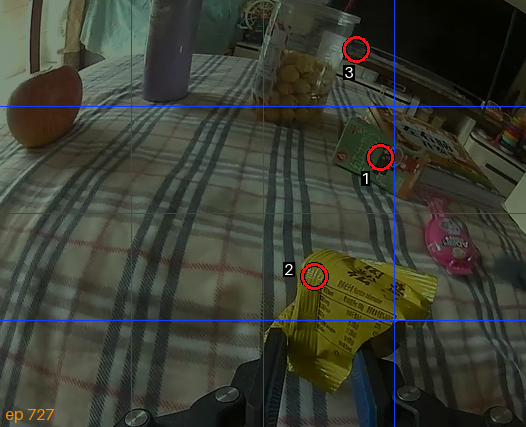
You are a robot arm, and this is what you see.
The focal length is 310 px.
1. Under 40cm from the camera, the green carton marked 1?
Yes
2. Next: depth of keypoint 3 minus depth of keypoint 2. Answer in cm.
153.6
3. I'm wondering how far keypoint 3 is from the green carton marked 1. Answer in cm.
174.4
